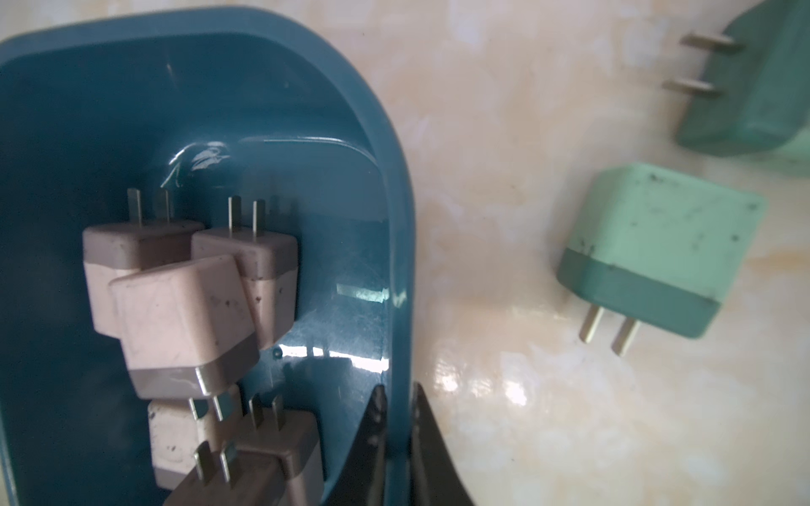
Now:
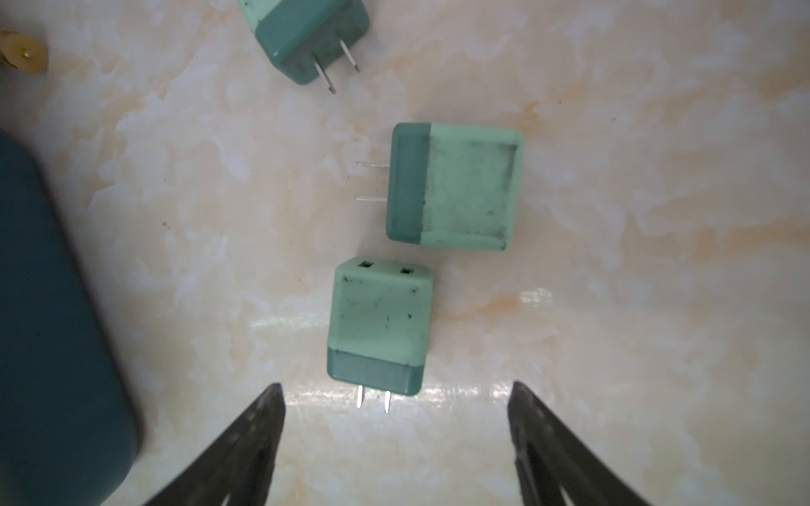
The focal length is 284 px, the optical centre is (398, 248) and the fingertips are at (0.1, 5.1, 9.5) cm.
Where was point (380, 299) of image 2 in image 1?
[697, 210]
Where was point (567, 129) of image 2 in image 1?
out of view
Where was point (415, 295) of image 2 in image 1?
[752, 212]
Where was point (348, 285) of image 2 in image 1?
[654, 186]
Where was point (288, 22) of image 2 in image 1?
out of view
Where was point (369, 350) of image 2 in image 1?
[661, 272]
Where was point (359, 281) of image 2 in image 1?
[673, 183]
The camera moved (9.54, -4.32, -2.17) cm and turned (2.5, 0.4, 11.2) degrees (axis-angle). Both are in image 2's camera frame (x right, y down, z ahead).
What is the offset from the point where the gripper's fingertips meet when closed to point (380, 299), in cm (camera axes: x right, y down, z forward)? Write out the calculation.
In image 1: (697, 210)
Lens distortion: small
Corrected for the turn = (697, 210) rotated by (-2.5, -0.4, -11.2) degrees = (679, 167)
Parallax in x = 679 − 380 = 299 px
Pixels from centre = 679 − 398 = 281 px
Depth = (focal length × move right − pixels from centre × move ahead) / parallax = (284 × 9.54 − 281 × (-2.17)) / 299 = (2709.36 − (-609.77)) / 299 = 3319.13 / 299 = 11.1 cm
Right of the camera = (x − centre x) × depth / focal length = (380 − 398) × 11.1 / 284 = -0.7 cm
Down from the camera = (y − centre y) × depth / focal length = (299 − 248) × 11.1 / 284 = 2.0 cm
Offset = (right, down, depth) − fingertips = (-0.7, 2.0, 11.1) − (0.1, 5.1, 9.5) = (-0.8, -3.1, 1.6) cm
Is that point where the fingertips would close? no
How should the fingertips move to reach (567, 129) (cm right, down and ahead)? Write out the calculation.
In image 1: out of view, so can't triangulate
Estimated depth ≈ 11.4 cm
Right of the camera ≈ 6.8 cm
Down from the camera ≈ -4.4 cm
Offset = (right, down, depth) − fingertips = (6.8, -4.4, 11.4) − (0.1, 5.1, 9.5) = (6.7, -9.5, 1.9) cm
Is that point where the fingertips would close? no
